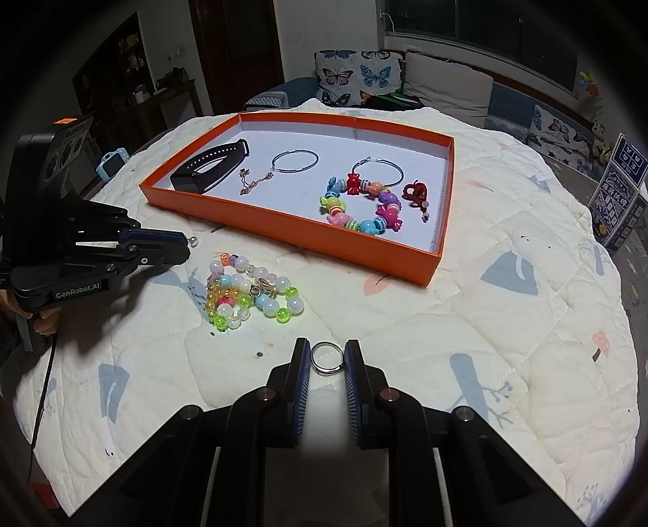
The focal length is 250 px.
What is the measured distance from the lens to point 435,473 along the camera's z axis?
0.135 feet

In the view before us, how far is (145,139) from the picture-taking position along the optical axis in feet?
4.798

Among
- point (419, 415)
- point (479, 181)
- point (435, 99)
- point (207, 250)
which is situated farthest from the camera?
point (435, 99)

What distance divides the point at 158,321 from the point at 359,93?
173.6cm

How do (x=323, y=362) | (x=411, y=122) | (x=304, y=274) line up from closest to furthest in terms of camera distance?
(x=323, y=362)
(x=304, y=274)
(x=411, y=122)

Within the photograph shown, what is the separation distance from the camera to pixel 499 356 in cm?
10.8

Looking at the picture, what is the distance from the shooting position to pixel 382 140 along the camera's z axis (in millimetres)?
252

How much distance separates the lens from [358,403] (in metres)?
0.074

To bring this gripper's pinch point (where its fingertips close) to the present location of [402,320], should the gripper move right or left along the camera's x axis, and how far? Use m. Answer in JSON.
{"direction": "right", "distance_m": 0.042}

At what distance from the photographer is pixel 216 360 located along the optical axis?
4.87 inches

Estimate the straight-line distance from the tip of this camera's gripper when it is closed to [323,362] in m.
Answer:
0.009

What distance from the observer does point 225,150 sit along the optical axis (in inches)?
10.08

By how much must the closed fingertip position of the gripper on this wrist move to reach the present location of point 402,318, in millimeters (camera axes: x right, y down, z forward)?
(42, -15, 3)

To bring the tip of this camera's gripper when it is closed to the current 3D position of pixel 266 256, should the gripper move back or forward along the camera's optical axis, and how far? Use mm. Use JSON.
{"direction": "forward", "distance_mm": 39}

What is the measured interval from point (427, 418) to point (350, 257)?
0.350 ft

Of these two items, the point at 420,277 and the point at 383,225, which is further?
the point at 383,225

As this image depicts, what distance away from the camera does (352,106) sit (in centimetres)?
131.1

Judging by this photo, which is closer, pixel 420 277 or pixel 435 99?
pixel 420 277

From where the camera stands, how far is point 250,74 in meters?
1.611

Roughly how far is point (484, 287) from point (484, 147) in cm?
25.4

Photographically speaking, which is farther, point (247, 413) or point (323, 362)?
point (323, 362)

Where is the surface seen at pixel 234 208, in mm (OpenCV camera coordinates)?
(-65, -51, 163)

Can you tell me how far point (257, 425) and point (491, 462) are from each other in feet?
0.218

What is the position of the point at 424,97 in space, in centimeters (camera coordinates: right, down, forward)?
(65.4, -120.9, 121.4)

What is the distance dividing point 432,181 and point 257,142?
223mm

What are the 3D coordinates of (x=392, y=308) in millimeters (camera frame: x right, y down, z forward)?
(38, 16, 137)

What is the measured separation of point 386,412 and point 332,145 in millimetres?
274
